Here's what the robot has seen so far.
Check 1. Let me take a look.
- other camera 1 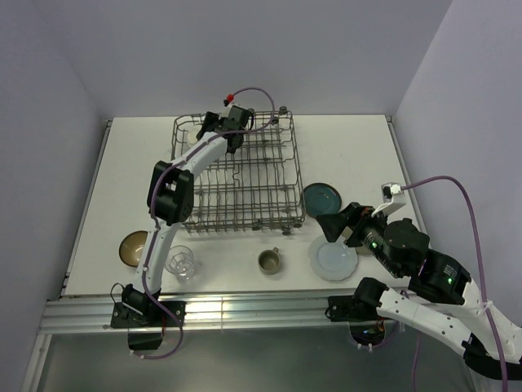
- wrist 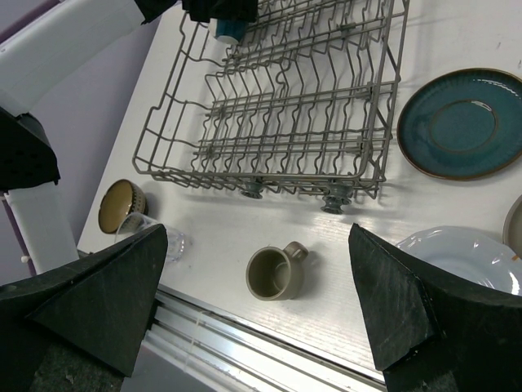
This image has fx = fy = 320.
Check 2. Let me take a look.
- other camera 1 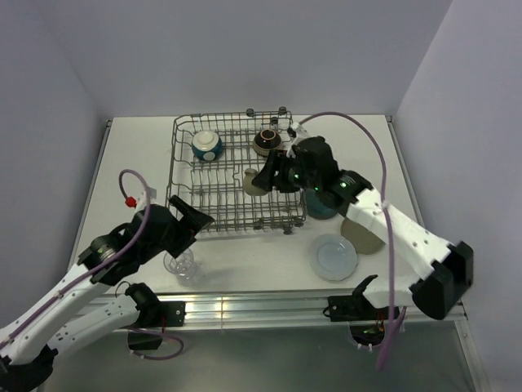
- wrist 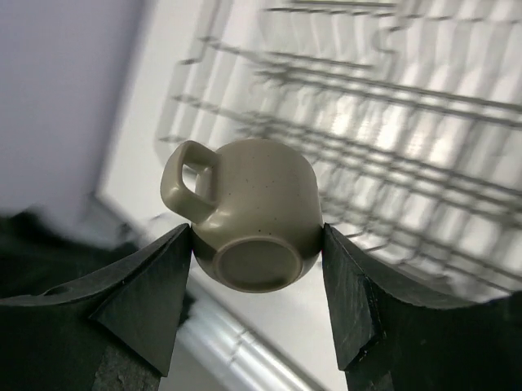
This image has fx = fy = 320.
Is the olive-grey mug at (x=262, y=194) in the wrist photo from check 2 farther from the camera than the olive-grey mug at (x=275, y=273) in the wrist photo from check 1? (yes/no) No.
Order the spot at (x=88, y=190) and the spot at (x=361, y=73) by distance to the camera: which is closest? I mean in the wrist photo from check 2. The spot at (x=361, y=73).
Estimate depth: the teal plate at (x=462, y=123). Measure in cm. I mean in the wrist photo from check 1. Approx. 37.3 cm.
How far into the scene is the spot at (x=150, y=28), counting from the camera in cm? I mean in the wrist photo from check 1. Approx. 93.7 cm.
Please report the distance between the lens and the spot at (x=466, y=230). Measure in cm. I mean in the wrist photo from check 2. Approx. 30.5 cm.
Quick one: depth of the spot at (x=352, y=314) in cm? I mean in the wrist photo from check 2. Approx. 9.4 cm.
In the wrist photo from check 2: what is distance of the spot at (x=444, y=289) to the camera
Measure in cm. Approx. 31.6 cm.
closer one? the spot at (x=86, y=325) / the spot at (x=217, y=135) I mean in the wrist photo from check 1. The spot at (x=86, y=325).
